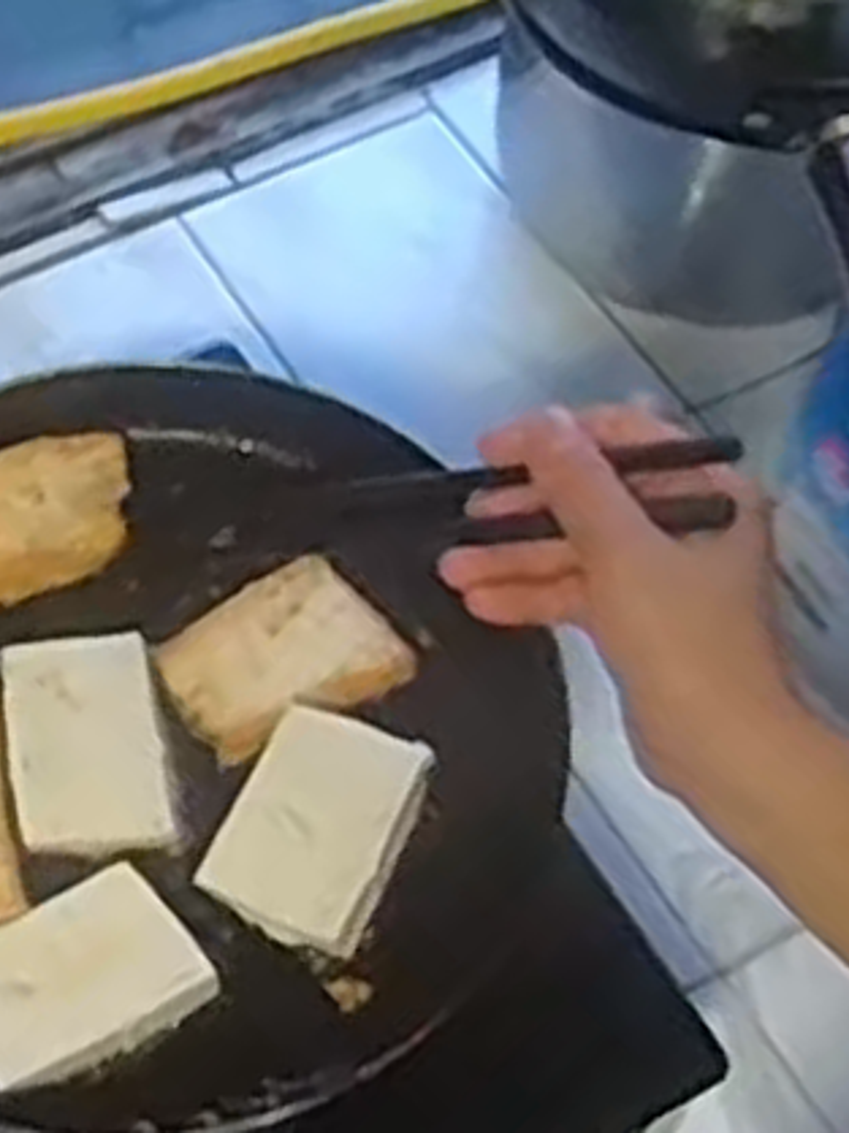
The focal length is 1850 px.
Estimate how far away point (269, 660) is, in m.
0.65
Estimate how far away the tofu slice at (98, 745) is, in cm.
63.8
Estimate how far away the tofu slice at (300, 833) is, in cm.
61.6
